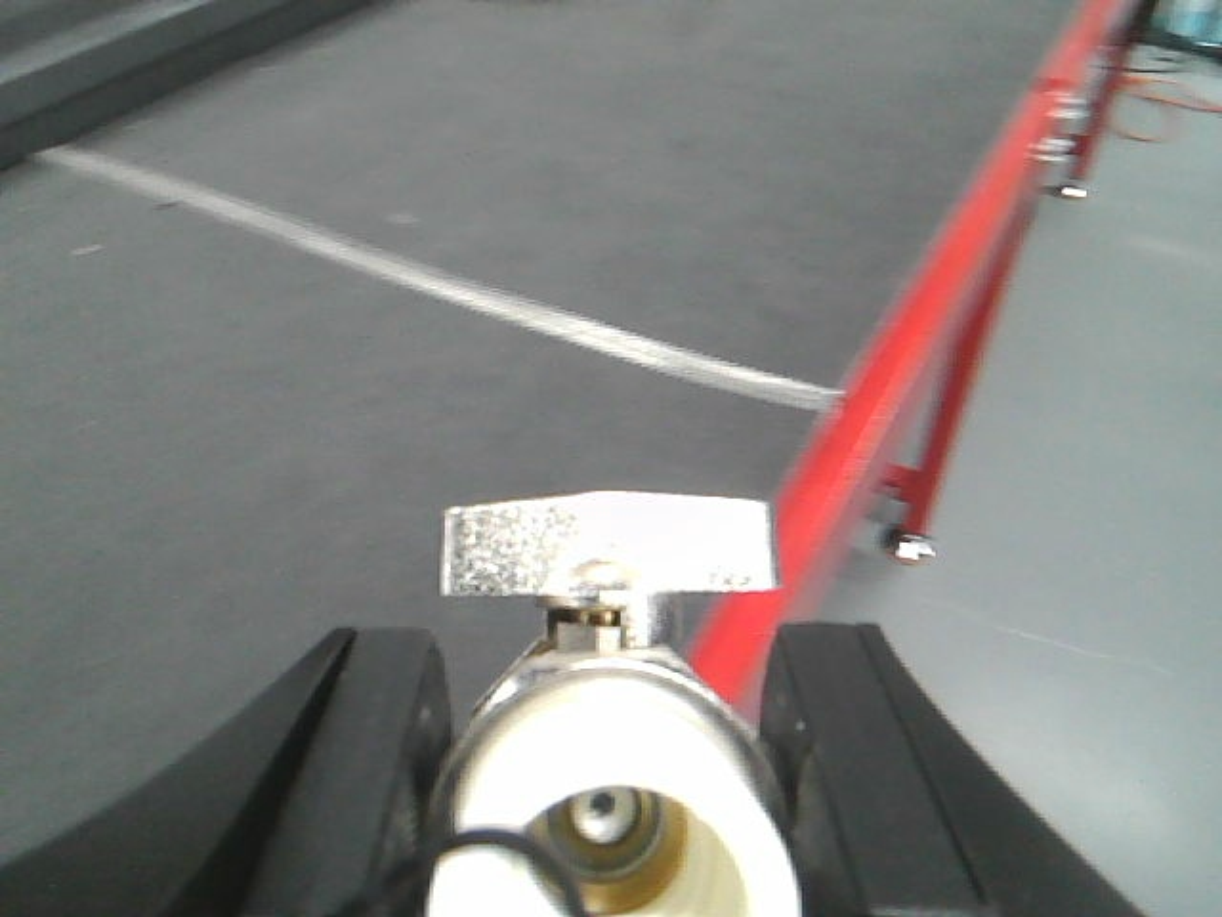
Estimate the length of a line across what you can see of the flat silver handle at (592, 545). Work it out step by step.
Physical span: about 4.4 cm
Edge pixels: (443, 545), (772, 545)
Span in pixels = 772 - 443 = 329 px
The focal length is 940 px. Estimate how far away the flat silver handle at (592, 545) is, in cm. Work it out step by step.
Depth = focal length * physical span / span in pixels = 940 * 4.4 / 329 = 12.6 cm
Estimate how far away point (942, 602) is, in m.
1.794
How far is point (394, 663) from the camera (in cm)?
10.2
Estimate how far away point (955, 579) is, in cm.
183.6
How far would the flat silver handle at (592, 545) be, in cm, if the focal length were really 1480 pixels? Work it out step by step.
Depth = focal length * physical span / span in pixels = 1480 * 4.4 / 329 = 19.8 cm
